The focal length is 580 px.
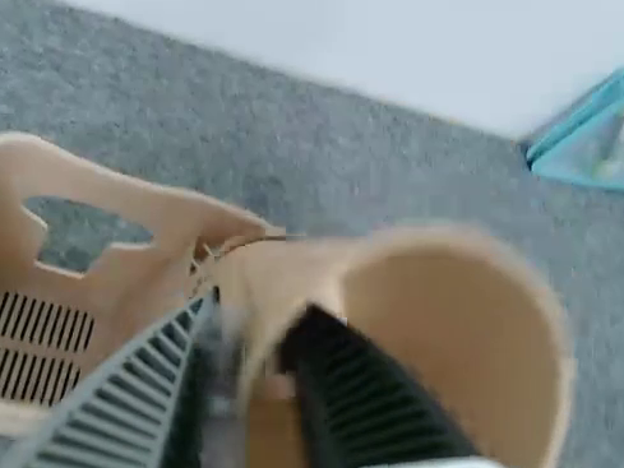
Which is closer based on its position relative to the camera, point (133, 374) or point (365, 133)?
point (133, 374)

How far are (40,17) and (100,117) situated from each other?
0.242ft

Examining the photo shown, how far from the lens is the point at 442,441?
0.09 m

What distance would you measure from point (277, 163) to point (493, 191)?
0.688 feet

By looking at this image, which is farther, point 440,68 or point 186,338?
point 440,68

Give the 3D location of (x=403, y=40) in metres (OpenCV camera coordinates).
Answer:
(0.071, -0.151, 0.459)

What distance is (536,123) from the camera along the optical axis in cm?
56.3

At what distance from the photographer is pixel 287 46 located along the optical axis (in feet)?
1.48

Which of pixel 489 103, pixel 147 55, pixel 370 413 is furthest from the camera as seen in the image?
pixel 489 103

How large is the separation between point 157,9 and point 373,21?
0.522 feet

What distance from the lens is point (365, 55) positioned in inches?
18.43

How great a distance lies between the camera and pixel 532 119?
0.56m

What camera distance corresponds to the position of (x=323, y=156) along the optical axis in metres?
0.44

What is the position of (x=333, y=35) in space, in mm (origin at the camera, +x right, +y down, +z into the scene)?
(16, -152, 447)

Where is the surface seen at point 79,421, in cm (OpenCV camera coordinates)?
(-3.6, 2.9, 8.9)

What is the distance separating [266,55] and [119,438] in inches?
16.04

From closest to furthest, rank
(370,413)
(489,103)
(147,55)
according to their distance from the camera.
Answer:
(370,413), (147,55), (489,103)

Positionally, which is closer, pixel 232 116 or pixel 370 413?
pixel 370 413

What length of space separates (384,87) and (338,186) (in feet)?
0.39

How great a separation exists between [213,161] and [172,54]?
0.08m

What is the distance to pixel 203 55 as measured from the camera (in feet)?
1.34

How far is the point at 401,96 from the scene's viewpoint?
513 mm

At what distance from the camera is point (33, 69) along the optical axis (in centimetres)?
34.3
